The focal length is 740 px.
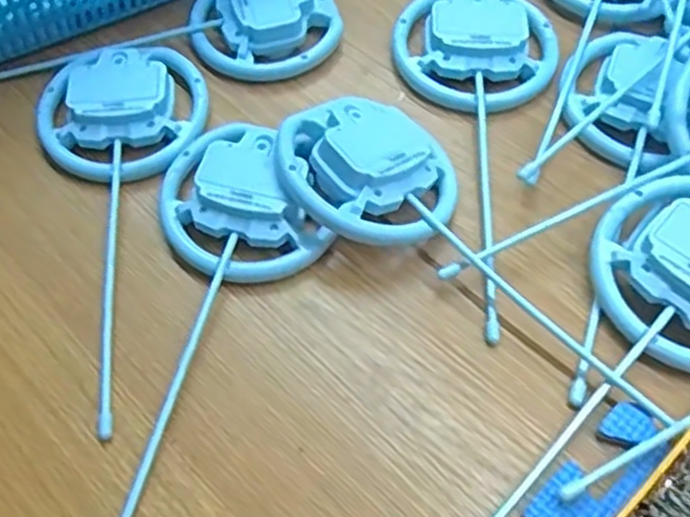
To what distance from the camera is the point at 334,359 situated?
15.14 inches

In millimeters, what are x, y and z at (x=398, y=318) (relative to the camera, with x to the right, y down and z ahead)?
(27, 31, 400)

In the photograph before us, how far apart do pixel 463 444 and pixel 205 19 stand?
32.1 centimetres

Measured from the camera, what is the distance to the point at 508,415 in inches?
14.66

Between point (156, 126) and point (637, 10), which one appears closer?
point (156, 126)

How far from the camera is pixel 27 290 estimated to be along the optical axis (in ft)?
1.301

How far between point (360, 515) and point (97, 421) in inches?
5.13

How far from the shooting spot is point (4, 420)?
0.365 meters

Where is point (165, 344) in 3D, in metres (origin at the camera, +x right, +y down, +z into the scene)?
(-0.095, 0.045, 0.389)

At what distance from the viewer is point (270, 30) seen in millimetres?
470

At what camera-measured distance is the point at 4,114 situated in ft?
1.510

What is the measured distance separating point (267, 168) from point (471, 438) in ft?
0.565

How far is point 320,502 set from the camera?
1.152 ft

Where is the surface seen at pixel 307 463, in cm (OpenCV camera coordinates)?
(-1.8, 9.5, 36.0)

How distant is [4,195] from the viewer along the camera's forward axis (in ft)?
1.414

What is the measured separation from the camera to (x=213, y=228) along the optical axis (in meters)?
0.399

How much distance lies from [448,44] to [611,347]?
8.05 inches

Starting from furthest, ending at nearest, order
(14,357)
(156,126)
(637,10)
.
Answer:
(637,10), (156,126), (14,357)

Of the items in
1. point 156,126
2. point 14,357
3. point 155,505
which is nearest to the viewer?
point 155,505

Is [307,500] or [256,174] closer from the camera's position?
[307,500]

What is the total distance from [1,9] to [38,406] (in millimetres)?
245

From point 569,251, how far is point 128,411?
0.246 meters

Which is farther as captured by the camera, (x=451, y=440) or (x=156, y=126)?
(x=156, y=126)
